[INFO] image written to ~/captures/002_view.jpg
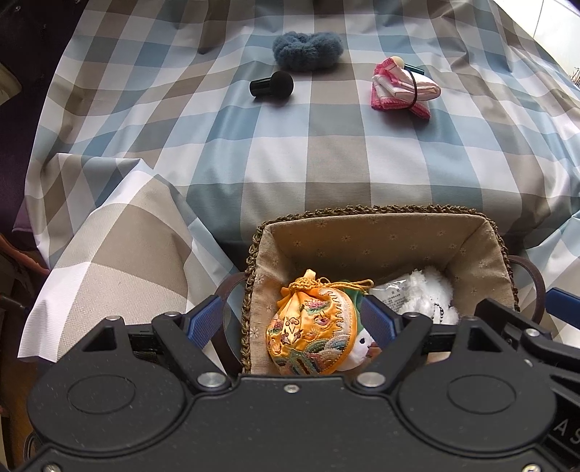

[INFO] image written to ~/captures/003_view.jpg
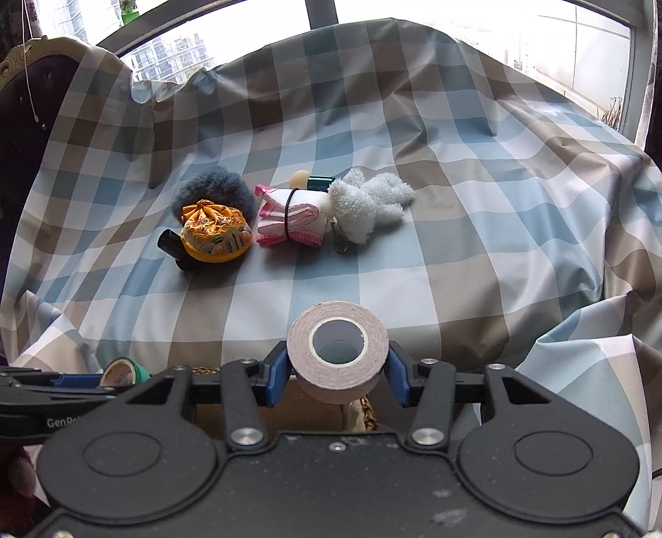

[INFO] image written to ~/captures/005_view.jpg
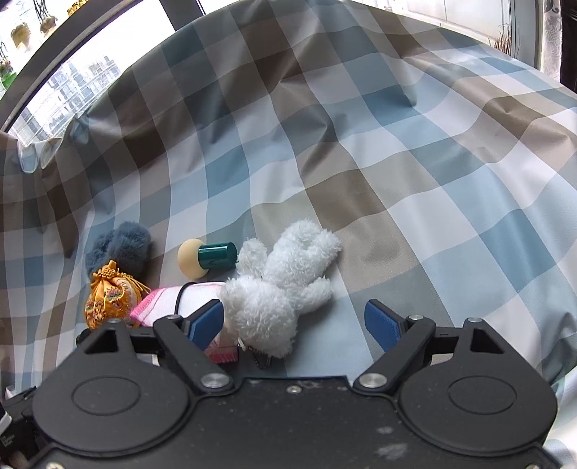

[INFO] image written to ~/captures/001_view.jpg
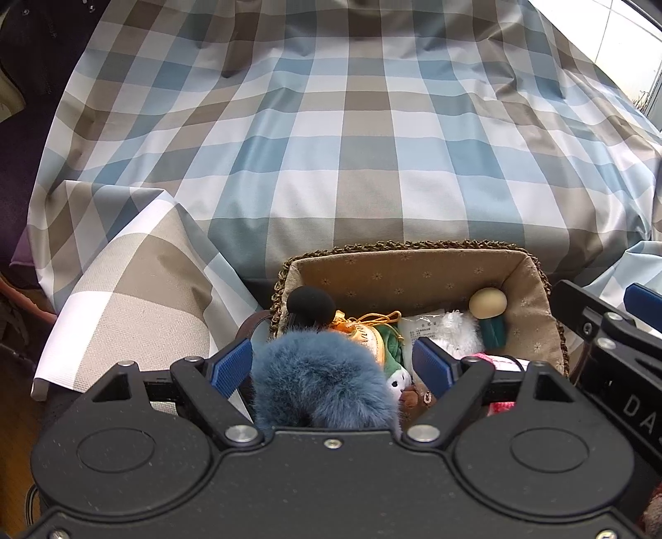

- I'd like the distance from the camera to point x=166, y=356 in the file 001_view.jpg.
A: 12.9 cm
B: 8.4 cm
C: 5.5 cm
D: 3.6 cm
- A
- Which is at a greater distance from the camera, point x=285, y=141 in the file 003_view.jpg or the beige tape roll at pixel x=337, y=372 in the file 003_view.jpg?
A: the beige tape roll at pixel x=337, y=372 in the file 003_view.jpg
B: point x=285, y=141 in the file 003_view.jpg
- B
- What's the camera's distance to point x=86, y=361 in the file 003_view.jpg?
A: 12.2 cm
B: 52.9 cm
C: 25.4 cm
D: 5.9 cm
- C
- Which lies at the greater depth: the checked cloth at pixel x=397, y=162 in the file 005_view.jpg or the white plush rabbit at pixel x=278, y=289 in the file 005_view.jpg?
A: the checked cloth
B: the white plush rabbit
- A
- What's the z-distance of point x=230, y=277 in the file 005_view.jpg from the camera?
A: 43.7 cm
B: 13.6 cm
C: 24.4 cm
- C
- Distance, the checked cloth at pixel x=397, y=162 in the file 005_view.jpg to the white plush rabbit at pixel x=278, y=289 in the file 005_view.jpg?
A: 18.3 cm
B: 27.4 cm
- A
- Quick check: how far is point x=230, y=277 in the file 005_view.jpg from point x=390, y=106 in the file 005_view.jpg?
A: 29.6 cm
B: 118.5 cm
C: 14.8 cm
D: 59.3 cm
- A
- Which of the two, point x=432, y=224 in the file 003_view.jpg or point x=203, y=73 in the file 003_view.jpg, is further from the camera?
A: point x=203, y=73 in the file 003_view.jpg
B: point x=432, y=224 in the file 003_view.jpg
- A
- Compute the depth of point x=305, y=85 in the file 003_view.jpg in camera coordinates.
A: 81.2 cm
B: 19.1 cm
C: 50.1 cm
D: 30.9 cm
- C
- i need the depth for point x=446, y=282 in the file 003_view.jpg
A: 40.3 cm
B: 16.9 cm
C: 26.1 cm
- C
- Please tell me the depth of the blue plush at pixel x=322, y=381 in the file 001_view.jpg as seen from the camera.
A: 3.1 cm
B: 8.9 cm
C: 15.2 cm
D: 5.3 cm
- C
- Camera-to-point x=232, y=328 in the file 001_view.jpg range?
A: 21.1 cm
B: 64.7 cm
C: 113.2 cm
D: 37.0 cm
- A
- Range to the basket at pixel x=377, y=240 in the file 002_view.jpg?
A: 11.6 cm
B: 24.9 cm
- B
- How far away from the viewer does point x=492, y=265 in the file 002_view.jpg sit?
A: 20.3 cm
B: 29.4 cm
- A
